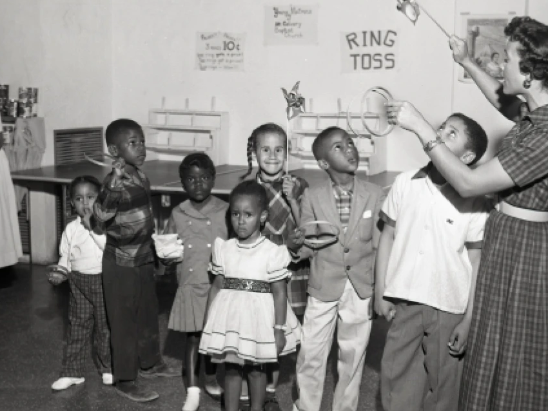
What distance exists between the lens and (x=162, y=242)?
3593mm

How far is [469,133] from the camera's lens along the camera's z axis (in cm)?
298

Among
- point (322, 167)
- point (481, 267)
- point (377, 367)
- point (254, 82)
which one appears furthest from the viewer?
point (254, 82)

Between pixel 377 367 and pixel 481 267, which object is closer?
pixel 481 267

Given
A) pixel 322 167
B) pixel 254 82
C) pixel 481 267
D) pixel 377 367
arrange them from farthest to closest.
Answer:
pixel 254 82 → pixel 377 367 → pixel 322 167 → pixel 481 267

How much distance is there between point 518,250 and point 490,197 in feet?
1.17

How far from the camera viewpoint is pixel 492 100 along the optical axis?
3239 mm

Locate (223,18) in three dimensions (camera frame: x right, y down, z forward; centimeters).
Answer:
(-39, -145, 645)

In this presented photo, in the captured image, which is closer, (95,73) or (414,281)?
(414,281)

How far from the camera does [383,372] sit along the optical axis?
316 cm

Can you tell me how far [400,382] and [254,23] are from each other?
12.6 ft

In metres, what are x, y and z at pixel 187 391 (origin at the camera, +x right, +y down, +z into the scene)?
(-0.39, 0.85, 3.81)

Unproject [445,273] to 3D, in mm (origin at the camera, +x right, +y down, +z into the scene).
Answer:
(621, 246, 3035)

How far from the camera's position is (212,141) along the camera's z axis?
6.45 meters

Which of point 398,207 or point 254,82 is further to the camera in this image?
point 254,82

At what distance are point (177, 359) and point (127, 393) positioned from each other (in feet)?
2.01

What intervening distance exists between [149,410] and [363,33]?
3.31 m

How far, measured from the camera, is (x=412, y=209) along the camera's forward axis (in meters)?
3.08

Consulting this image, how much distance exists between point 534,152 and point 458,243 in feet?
1.72

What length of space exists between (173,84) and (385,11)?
1.82 meters

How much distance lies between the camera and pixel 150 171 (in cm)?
620

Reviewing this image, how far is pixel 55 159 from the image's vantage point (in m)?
6.46

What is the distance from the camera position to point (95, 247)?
397 cm
